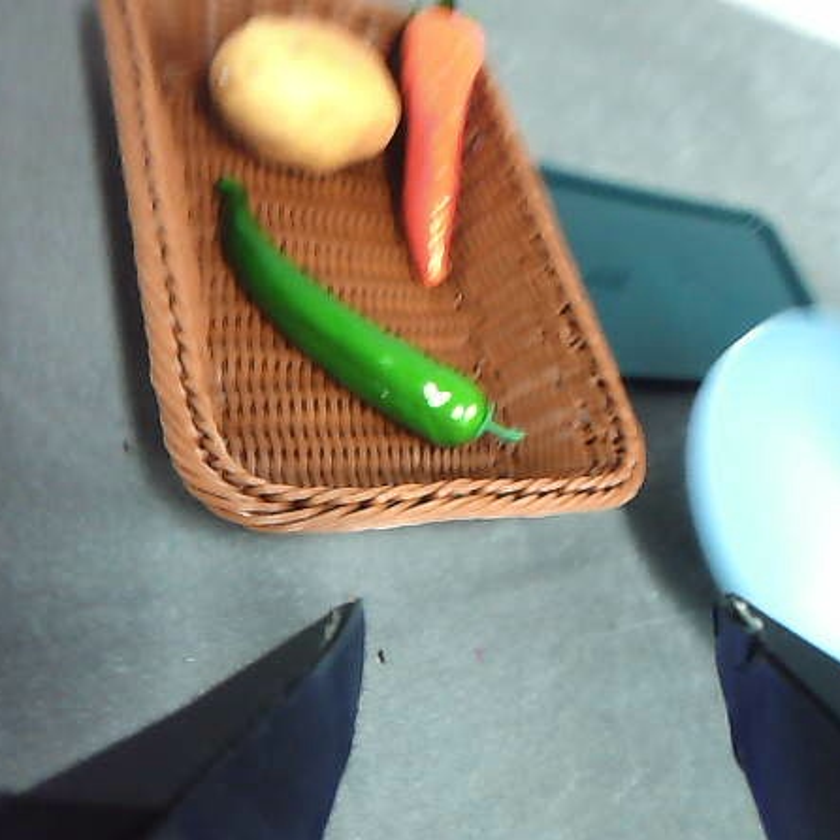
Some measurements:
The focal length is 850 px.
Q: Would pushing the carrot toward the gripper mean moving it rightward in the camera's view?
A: yes
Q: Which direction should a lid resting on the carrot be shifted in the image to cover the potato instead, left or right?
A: left
